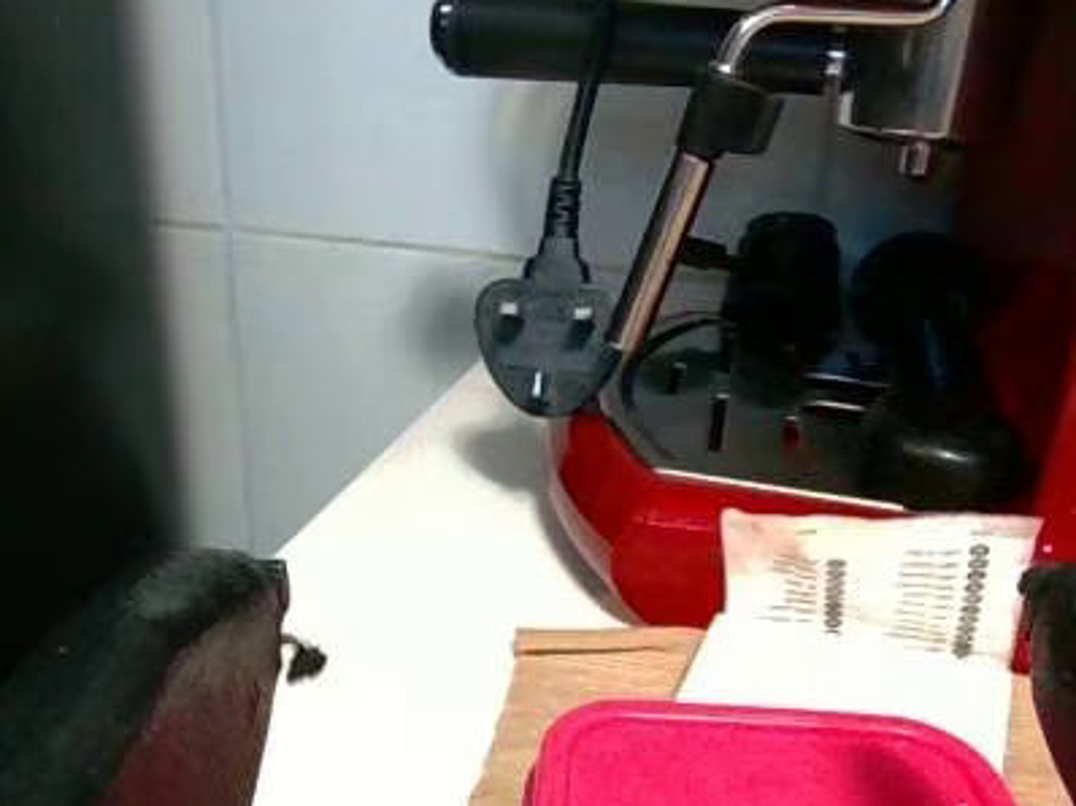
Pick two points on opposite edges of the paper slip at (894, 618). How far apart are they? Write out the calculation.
Real size ≈ 6.5 cm
Endpoints: (727, 583), (1013, 643)
Size in the image = √((1013 - 727)² + (643 - 583)²) = 292 px
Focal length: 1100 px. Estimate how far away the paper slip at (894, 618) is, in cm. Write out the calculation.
Distance = focal length · real size / size in the image = 1100 · 6.5 / 292 = 24.5 cm
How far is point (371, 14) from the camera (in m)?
0.437
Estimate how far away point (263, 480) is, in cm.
53.3
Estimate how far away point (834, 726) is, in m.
0.139
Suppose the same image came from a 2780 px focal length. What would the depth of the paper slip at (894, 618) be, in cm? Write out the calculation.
Distance = focal length · real size / size in the image = 2780 · 6.5 / 292 = 61.9 cm
